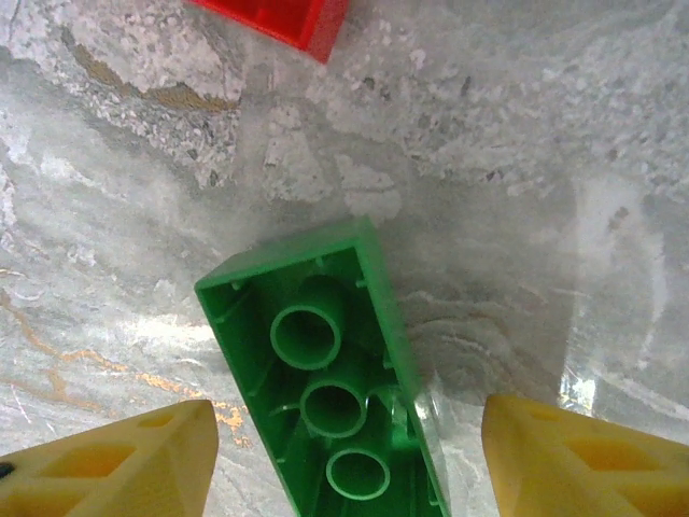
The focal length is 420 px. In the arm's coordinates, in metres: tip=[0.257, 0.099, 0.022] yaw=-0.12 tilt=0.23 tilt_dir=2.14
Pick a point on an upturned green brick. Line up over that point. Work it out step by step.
Upturned green brick: pixel (323, 366)
Going straight down, the gripper lands at: (350, 418)
Gap right in the image ≈ -0.003 m
Gap up in the image ≈ 0.019 m
Image right, in the arm's axes = (cos(yaw), sin(yaw)) = (cos(-0.12), sin(-0.12)) = (0.993, -0.120)
Image up, in the arm's axes = (-sin(yaw), cos(yaw)) = (0.120, 0.993)
Move = gap right × image right + gap up × image up = -0.003 × (0.993, -0.120) + 0.019 × (0.120, 0.993) = (-0.001, 0.019) m
Goal = tip + move = (0.257, 0.099) + (-0.001, 0.019) = (0.256, 0.118) m
Length of the move = √((-0.001)² + 0.019²) = 0.019 m
Lined up before moving (within 0.02 m)? 0.019 < 0.02, so yes
